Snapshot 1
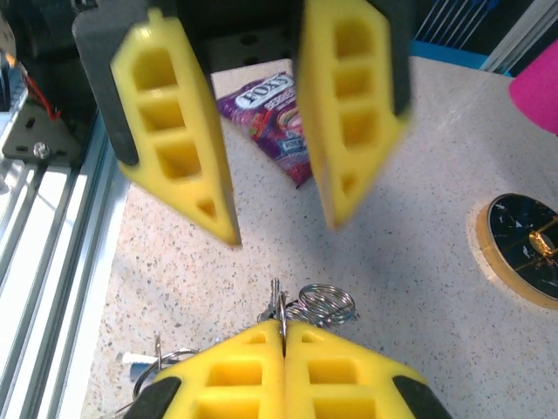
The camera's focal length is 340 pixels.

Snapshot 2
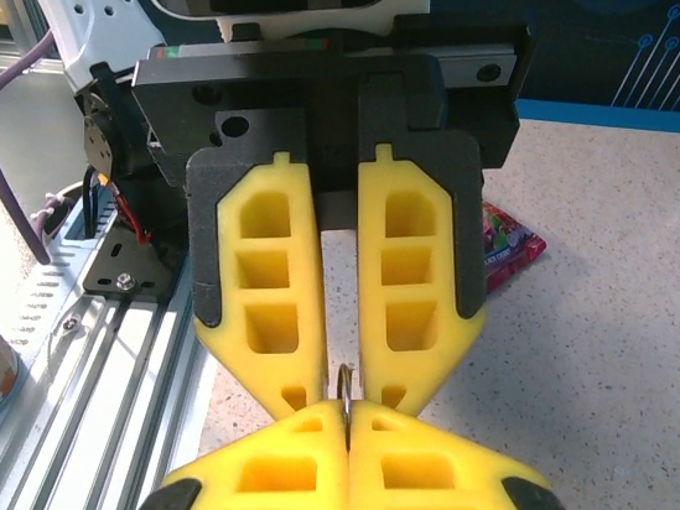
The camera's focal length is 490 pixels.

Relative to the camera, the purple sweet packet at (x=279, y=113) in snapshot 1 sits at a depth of 42.0 centimeters.
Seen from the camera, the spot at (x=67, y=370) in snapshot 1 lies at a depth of 25.8 centimeters.
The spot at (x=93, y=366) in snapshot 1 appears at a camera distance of 26.1 centimeters.
